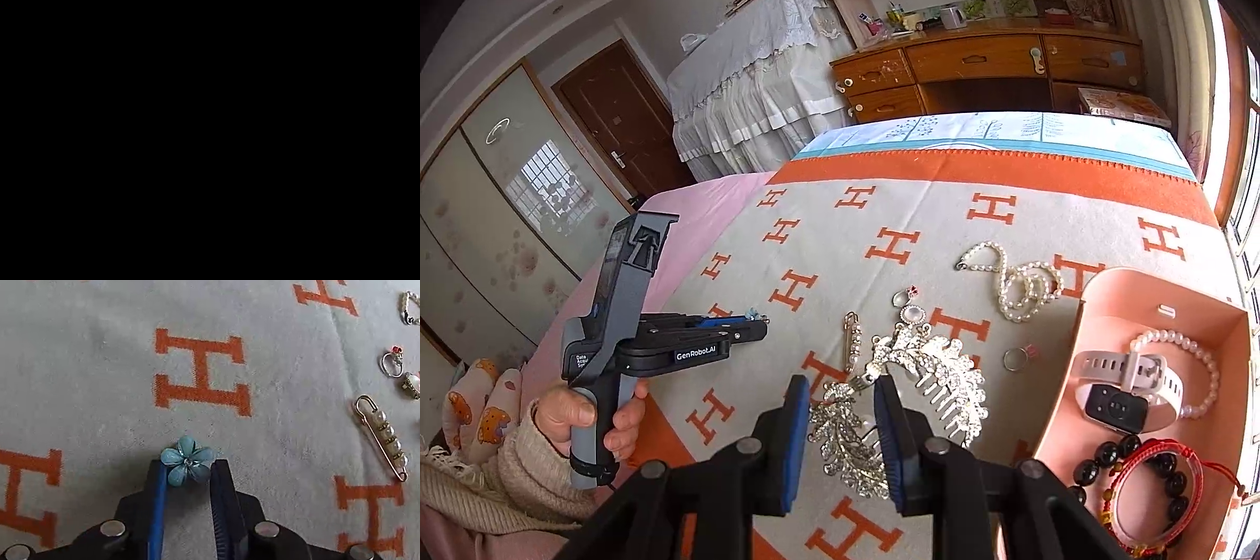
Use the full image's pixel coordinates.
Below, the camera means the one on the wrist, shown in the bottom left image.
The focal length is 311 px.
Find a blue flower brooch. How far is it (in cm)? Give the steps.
Location: (186, 465)
Edges: (181, 437), (195, 481)
Apparent size = √((195 - 181)² + (481 - 437)²) = 46 px
True size ≈ 2.0 cm
Depth = focal length · true size / apparent size = 311 · 2.0 / 46 = 13.5 cm
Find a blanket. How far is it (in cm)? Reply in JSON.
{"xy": [94, 373], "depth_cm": 14.7}
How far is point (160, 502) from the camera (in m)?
0.096
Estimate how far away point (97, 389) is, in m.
0.144
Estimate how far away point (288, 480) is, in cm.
13.2
